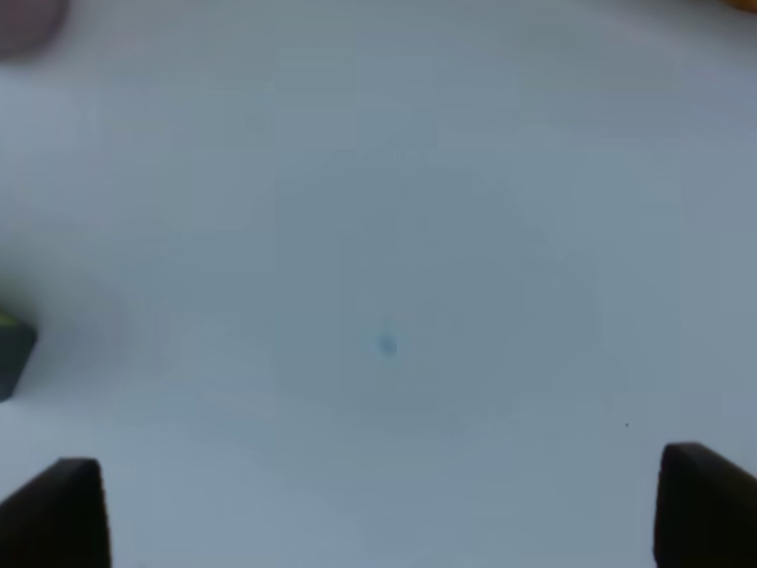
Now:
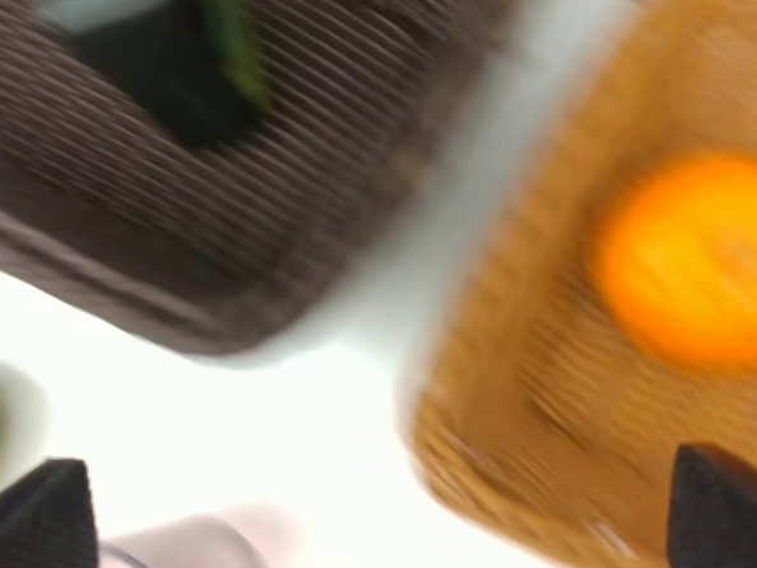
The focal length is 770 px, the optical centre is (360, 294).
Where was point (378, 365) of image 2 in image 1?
out of view
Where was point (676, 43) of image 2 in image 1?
out of view
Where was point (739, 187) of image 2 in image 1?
out of view
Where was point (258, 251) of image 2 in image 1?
out of view
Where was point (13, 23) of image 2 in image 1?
out of view
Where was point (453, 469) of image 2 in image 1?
out of view
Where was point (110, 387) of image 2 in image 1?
out of view
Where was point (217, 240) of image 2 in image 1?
out of view
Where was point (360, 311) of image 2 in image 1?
out of view
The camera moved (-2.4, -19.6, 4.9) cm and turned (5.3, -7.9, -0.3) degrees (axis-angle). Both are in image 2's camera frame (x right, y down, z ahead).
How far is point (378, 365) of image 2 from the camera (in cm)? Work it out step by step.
In image 1: out of view, so can't triangulate
Depth by eye: about 29.8 cm
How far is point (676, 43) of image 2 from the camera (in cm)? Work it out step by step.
In image 1: out of view, so can't triangulate
Depth by eye: about 25.8 cm
